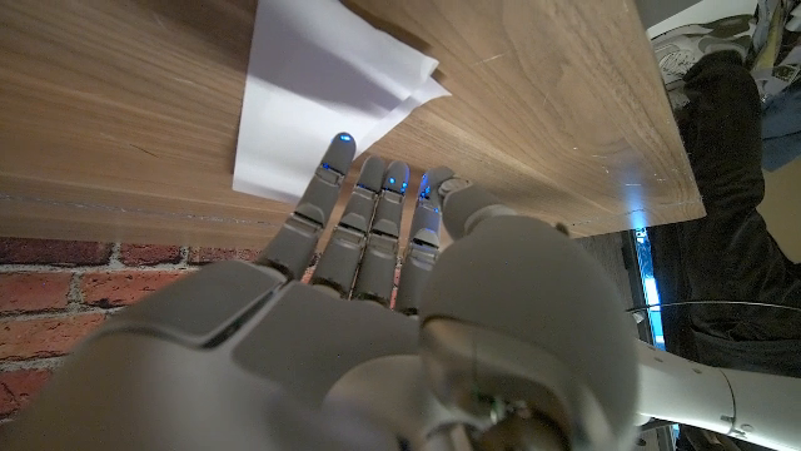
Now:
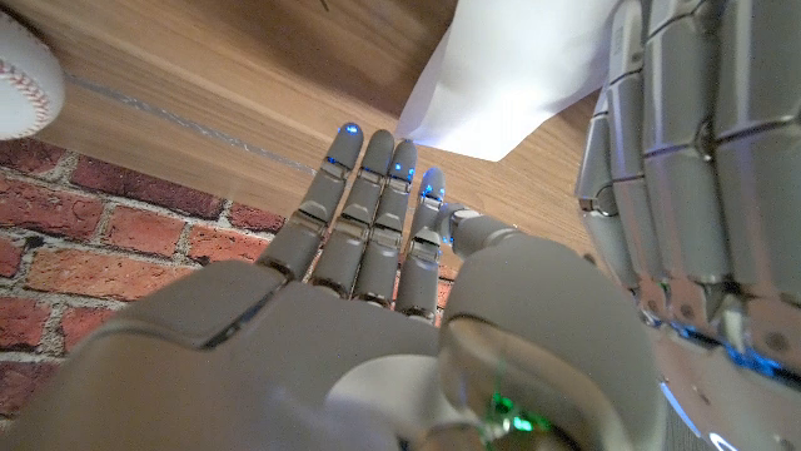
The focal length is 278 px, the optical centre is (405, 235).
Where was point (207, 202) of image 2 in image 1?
[92, 249]
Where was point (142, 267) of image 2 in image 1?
[33, 325]
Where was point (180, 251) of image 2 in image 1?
[74, 300]
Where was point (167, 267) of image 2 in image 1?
[63, 318]
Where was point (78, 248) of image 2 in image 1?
out of view
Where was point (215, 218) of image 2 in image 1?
[106, 262]
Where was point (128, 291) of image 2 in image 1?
[24, 350]
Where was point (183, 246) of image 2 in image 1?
[76, 295]
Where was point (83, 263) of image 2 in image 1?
out of view
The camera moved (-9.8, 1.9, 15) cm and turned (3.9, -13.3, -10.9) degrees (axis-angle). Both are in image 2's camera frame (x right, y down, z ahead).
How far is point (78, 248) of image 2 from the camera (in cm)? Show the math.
Same point in image 1: out of view, so can't triangulate
Depth by eye ≈ 39.2 cm
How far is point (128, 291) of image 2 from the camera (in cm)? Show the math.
Same point in image 1: (24, 350)
Lens distortion: small, but non-square pixels can throw off triangulation
Depth by eye ≈ 41.1 cm
